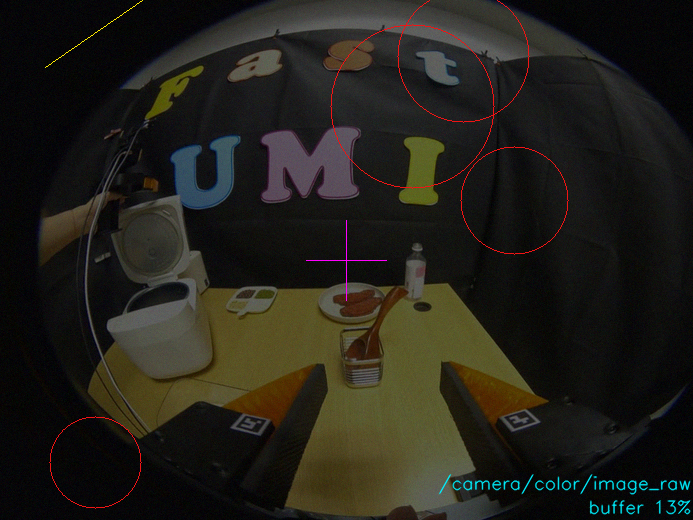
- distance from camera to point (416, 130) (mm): 711
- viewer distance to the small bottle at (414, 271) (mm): 658
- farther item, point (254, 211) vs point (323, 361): point (254, 211)
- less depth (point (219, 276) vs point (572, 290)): point (572, 290)
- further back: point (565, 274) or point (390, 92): point (390, 92)
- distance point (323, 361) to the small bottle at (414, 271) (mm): 386
